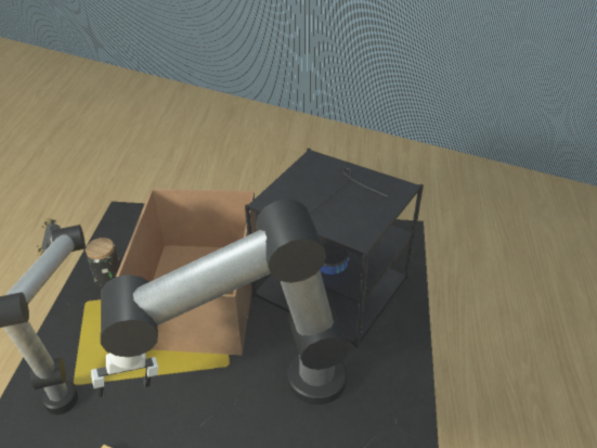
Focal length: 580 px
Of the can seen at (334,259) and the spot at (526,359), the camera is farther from the spot at (526,359).
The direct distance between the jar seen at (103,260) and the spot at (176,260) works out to 0.8 ft.
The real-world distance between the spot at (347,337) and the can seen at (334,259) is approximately 0.7 ft.
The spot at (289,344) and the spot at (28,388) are 2.2 ft apart.
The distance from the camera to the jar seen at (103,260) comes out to 5.1 ft.
